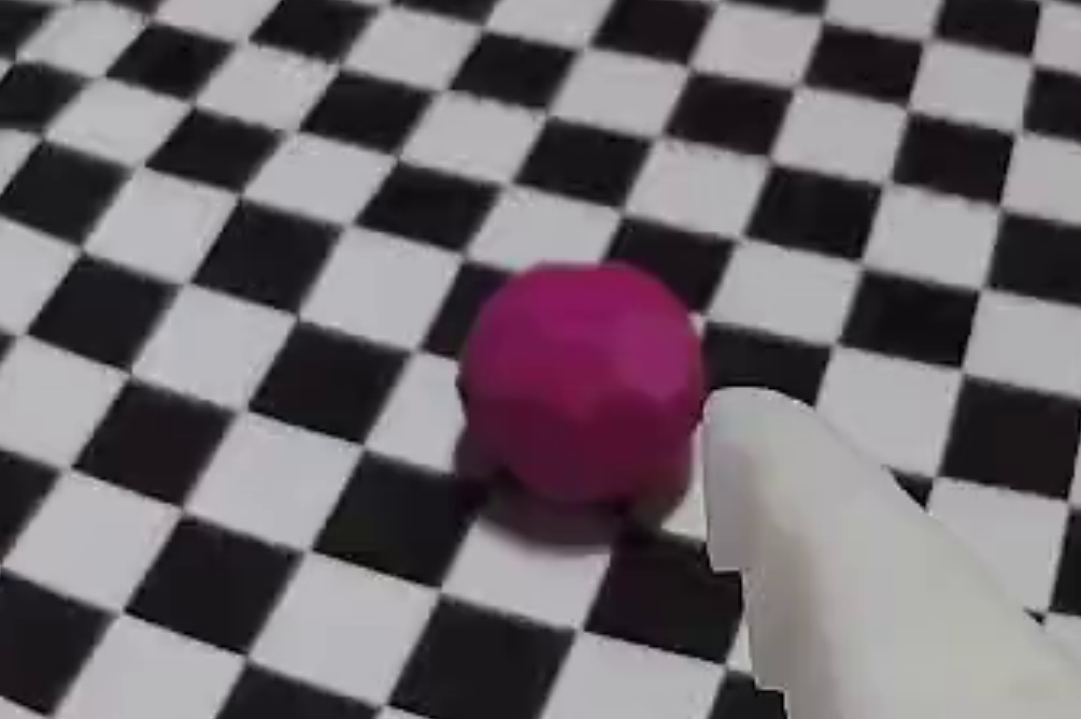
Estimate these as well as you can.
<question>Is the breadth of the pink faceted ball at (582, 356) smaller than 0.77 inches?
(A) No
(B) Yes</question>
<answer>(A)</answer>
